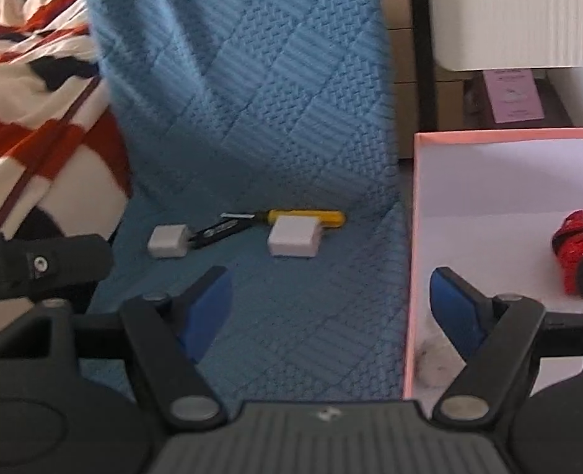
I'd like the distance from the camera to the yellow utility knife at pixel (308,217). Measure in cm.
Approx. 55.7 cm

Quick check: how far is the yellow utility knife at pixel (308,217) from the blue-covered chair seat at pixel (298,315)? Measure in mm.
Approx. 131 mm

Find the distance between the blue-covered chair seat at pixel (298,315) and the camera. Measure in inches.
Approx. 18.9 in

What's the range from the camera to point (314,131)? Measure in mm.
Approx. 520 mm

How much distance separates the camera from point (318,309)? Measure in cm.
Approx. 48.3 cm

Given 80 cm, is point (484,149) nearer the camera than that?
Yep

